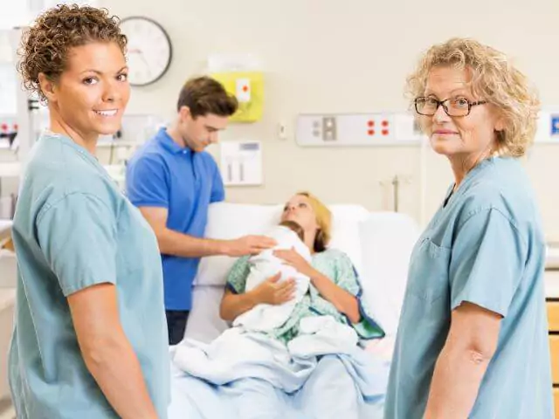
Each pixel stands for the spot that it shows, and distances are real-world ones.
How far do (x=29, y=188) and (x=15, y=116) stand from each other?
2.37 m

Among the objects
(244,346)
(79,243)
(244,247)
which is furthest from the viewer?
(244,247)

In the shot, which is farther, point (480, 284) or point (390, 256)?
point (390, 256)

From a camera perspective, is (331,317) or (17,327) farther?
(331,317)

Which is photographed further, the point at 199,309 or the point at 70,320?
the point at 199,309

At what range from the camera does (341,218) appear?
293 centimetres

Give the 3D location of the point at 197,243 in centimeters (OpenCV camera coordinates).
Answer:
(-30, 12, 261)

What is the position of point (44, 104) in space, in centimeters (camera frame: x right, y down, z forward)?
(-44, -19, 132)

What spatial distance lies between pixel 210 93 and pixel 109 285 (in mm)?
1527

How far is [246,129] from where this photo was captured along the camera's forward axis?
329 centimetres

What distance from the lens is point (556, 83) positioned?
10.5 feet

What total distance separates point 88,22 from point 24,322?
54 cm

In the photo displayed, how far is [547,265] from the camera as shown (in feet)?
8.78

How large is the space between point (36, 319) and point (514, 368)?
0.83m

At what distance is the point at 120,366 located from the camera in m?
1.16

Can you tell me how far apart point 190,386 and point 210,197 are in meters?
1.14

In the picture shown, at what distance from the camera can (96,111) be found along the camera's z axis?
1243 millimetres

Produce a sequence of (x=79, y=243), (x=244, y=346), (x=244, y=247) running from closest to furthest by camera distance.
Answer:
(x=79, y=243) < (x=244, y=346) < (x=244, y=247)

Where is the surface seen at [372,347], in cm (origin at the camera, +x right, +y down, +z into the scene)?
(32, 48, 247)

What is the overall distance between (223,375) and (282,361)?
247mm

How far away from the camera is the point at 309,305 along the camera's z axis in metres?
2.51

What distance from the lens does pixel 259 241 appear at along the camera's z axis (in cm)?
265

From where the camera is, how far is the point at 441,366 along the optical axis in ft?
4.03
